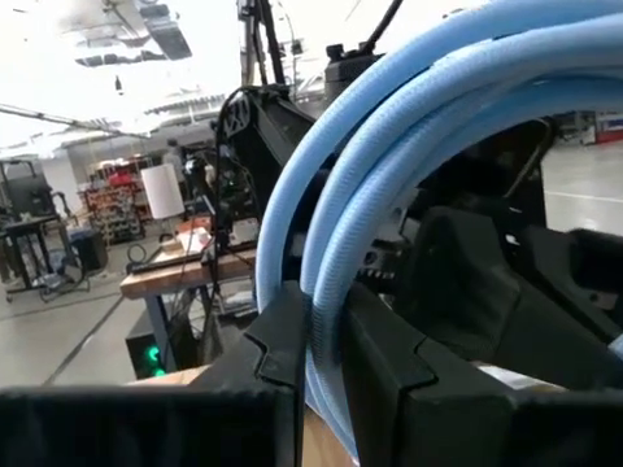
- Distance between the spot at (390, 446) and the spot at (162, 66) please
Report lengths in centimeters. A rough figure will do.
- 608cm
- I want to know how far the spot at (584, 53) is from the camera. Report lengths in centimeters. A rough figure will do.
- 7cm
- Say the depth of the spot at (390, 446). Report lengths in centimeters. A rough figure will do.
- 7cm
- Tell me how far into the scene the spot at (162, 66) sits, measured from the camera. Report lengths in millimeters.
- 5377mm
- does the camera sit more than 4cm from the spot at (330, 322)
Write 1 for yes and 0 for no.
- 1
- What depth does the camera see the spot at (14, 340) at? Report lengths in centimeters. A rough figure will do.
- 401cm
